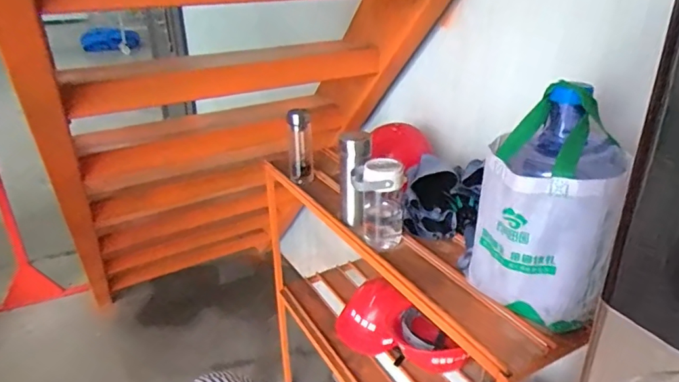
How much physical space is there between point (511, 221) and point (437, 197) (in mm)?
298

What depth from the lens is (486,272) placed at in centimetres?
84.5

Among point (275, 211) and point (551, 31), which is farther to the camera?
point (275, 211)

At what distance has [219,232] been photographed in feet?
7.183

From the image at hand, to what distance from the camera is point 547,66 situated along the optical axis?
113.6 cm

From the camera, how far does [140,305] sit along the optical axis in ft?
7.788

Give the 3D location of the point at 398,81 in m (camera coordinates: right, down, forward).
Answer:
(0.176, -0.330, 1.463)

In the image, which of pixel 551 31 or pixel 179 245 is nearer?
pixel 551 31

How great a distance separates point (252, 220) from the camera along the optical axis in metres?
2.236

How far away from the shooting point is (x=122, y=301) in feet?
7.643

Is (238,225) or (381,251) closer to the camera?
(381,251)

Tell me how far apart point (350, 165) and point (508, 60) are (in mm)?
495

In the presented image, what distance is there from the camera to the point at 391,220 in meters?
1.024

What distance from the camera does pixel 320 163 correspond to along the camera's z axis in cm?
141.5

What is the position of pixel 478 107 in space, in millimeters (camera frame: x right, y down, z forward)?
(367, -219, 1289)

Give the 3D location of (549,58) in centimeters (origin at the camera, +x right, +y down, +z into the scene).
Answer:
(48.6, -30.5, 112.6)

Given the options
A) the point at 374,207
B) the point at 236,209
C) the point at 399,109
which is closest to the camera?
the point at 374,207

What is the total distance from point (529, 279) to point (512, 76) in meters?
0.619

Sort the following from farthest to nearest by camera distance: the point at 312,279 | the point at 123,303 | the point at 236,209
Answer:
the point at 123,303 → the point at 236,209 → the point at 312,279

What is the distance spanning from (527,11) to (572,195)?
1.987 ft

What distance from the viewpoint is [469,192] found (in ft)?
3.420

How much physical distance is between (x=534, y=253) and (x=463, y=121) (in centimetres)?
64.9

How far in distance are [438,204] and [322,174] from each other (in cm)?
47.5
